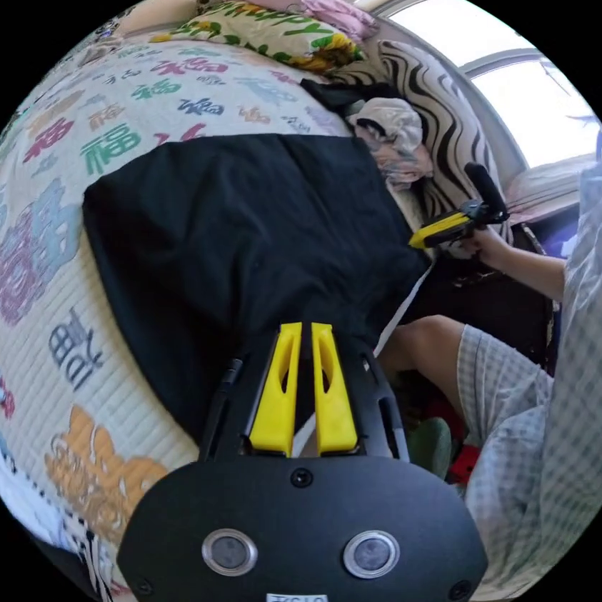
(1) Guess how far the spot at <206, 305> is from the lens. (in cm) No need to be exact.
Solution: 19 centimetres.
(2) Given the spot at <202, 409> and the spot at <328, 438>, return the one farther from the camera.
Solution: The spot at <202, 409>.
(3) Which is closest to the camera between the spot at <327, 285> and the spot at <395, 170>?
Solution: The spot at <327, 285>.
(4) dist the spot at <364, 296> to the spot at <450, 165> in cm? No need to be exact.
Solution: 59 centimetres.
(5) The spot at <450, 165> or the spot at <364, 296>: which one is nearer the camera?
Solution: The spot at <364, 296>.
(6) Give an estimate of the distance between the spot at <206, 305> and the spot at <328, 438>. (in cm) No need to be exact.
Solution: 18 centimetres.
